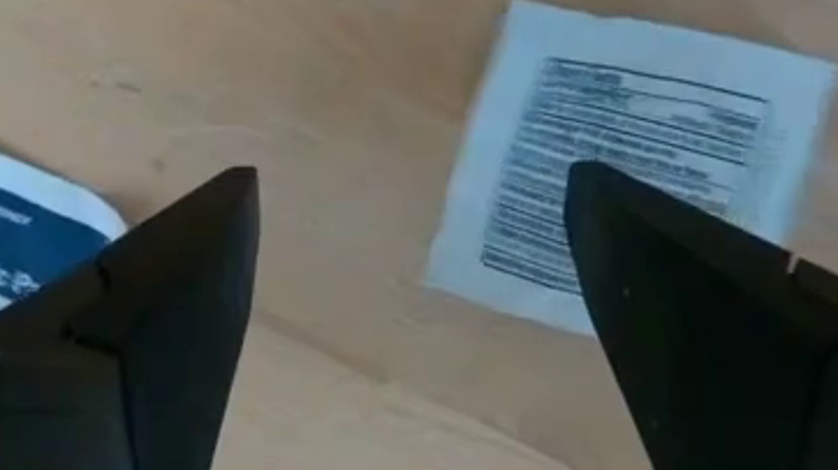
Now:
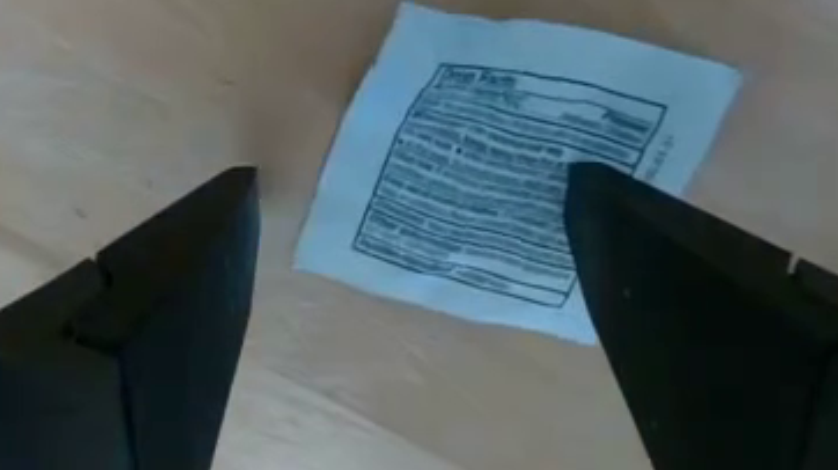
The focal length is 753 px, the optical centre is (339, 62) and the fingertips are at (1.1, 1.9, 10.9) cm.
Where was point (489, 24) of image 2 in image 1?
[592, 20]
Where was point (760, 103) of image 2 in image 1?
out of view
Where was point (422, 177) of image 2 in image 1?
[542, 183]
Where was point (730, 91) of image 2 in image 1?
[829, 85]
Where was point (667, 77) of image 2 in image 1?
[764, 72]
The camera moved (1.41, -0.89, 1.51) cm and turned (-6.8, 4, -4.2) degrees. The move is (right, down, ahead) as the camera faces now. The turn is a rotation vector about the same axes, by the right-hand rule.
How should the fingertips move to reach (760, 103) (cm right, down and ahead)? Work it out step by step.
Same point in image 1: out of view, so can't triangulate
Depth by eye ≈ 10.7 cm
Right of the camera = (x − centre x) × depth / focal length = (760 − 339) × 10.7 / 753 = 6.0 cm
Down from the camera = (y − centre y) × depth / focal length = (103 − 62) × 10.7 / 753 = 0.6 cm
From the fingertips = (right, down, depth) − fingertips = (6.0, 0.6, 10.7) − (1.1, 1.9, 10.9) = (4.9, -1.3, -0.2) cm
Would closing now pinch that exact spot? maybe
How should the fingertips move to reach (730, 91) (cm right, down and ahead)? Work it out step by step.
Same point in image 1: (829, 85)
Lens distortion: small
With the camera's turn undone = (829, 85) rotated by (6.8, -4, 4.2) degrees = (758, 29)
Shift in y = 29 − 91 = -62 px
Pixels from centre = 29 − 62 = -33 px
Depth = (focal length × move down − pixels from centre × move ahead) / shift = (753 × (-0.89) − (-33) × 1.51) / (-62) = (-670.17 − (-49.83)) / (-62) = -620.34 / (-62) = 10.0 cm
Right of the camera = (x − centre x) × depth / focal length = (730 − 339) × 10.0 / 753 = 5.2 cm
Down from the camera = (y − centre y) × depth / focal length = (91 − 62) × 10.0 / 753 = 0.4 cm
From the fingertips = (right, down, depth) − fingertips = (5.2, 0.4, 10.0) − (1.1, 1.9, 10.9) = (4.1, -1.5, -0.9) cm
Would closing now pinch that exact spot? maybe
